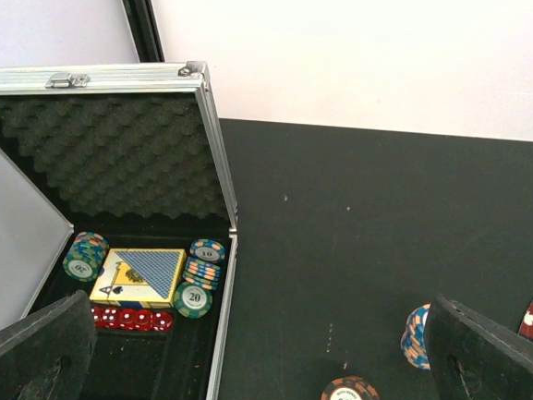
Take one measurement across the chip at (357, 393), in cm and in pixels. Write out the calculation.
True span ≈ 4.6 cm
Edges: (322, 393), (377, 393)
Span in pixels = 377 − 322 = 55 px
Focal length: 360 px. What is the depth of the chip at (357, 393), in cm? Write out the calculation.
Depth = focal length × true span / span in pixels = 360 × 4.6 / 55 = 30.1 cm
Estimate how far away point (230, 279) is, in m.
0.389
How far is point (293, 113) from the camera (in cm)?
61.9
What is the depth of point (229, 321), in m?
0.381
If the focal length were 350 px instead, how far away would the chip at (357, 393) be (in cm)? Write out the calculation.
Depth = focal length × true span / span in pixels = 350 × 4.6 / 55 = 29.3 cm
